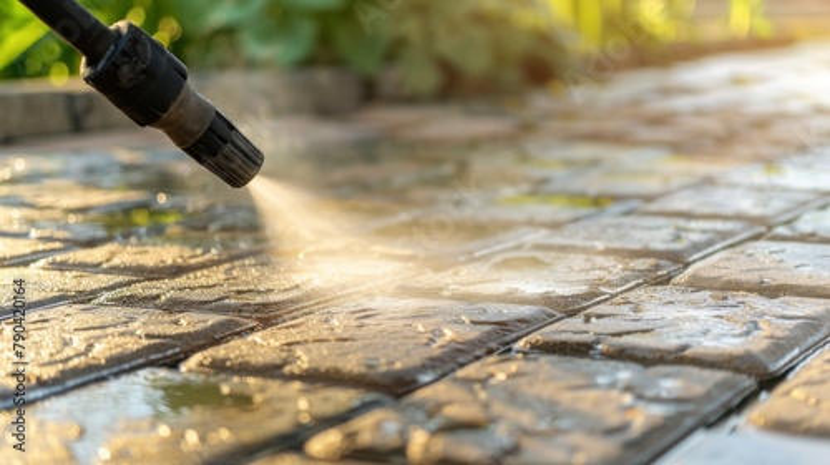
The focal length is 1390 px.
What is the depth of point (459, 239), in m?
2.881
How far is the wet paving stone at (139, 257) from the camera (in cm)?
264.8
